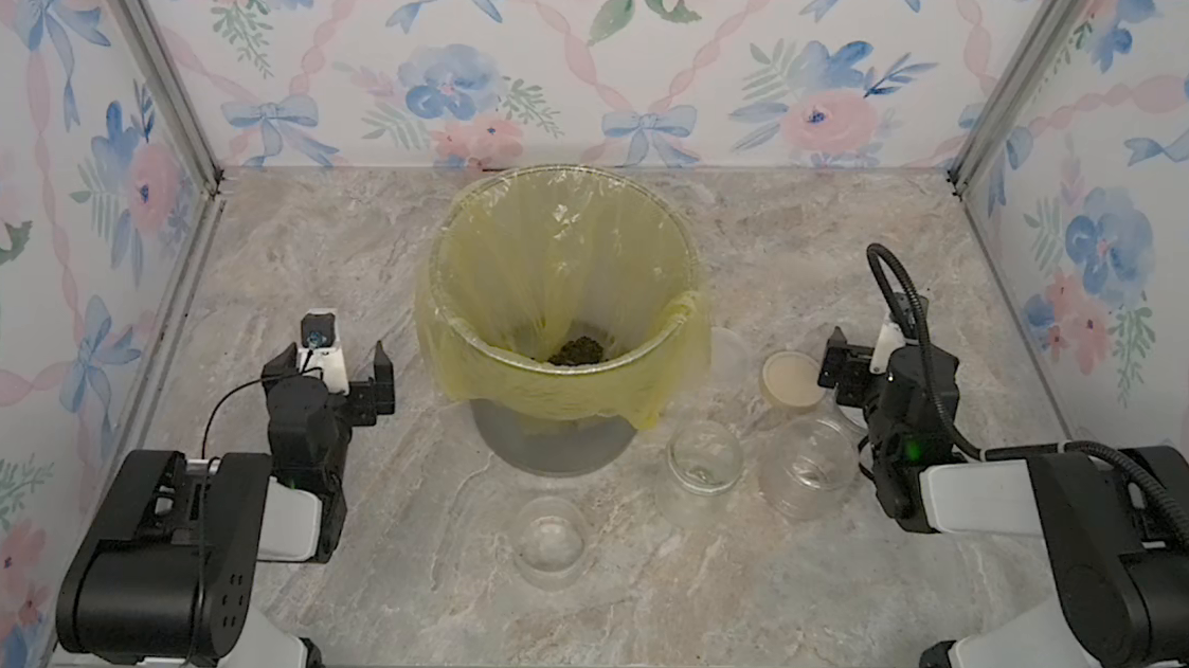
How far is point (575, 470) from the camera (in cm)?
93.2
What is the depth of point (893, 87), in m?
1.155
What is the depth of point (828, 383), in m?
0.911
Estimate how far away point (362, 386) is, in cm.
83.8
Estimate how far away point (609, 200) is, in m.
0.850
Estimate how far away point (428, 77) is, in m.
1.141
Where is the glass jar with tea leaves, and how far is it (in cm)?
(705, 457), 93.3 cm
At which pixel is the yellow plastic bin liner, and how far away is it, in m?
(593, 273), 0.896 m
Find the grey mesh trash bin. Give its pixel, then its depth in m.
(554, 446), 0.951 m
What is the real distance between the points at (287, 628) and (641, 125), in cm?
81.7
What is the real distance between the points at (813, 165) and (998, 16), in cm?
32.9
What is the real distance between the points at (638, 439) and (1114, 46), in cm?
74.7
